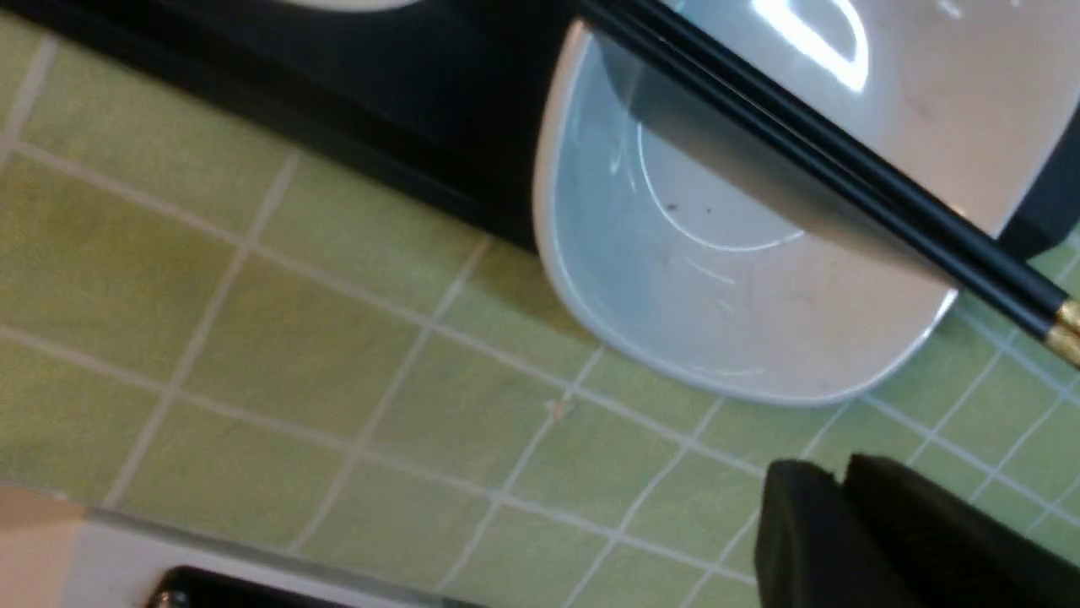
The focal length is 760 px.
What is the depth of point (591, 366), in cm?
21.5
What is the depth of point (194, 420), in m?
0.185
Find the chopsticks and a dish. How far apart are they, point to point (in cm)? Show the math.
Chopsticks: pixel (810, 147), depth ≈ 18.5 cm
Dish: pixel (717, 279), depth ≈ 20.5 cm
Offset across the image ≈ 3.6 cm
Depth offset = 20.5 − 18.5 = 2.0 cm
Distance = √(offset across the image² + depth offset²) = √(3.6² + 2.0²) = 4.1 cm
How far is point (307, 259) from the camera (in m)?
0.178
